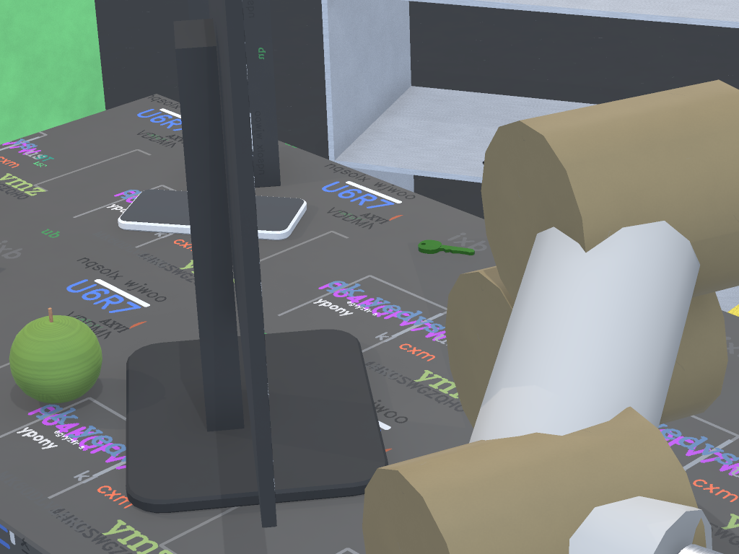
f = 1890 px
Looking at this photo, what's the depth of the monitor at pixel (305,368)?
~1.34 meters
Next, the distance between the monitor at pixel (305,368) and point (331,344).
~0.04 meters
If you measured from the camera, would the key at pixel (438,247) or point (645,195) be closer?
point (645,195)
